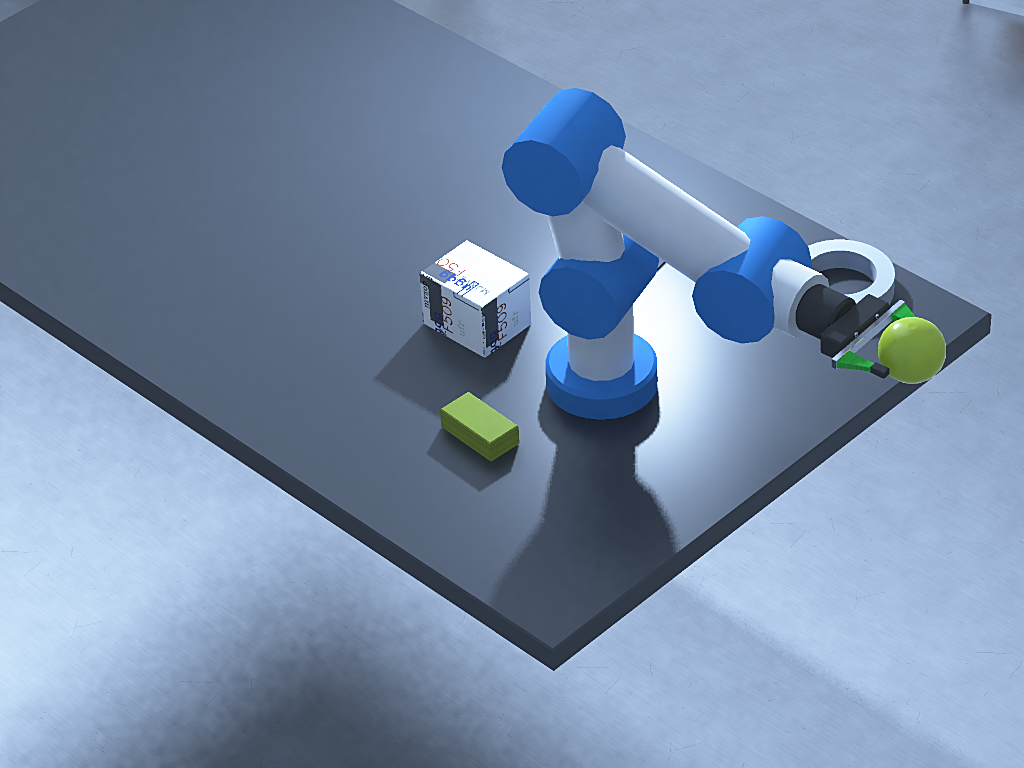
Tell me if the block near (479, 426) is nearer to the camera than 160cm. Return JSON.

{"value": false}

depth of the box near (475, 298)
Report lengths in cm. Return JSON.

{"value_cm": 322}

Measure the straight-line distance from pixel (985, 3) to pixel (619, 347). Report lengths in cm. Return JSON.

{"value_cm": 185}

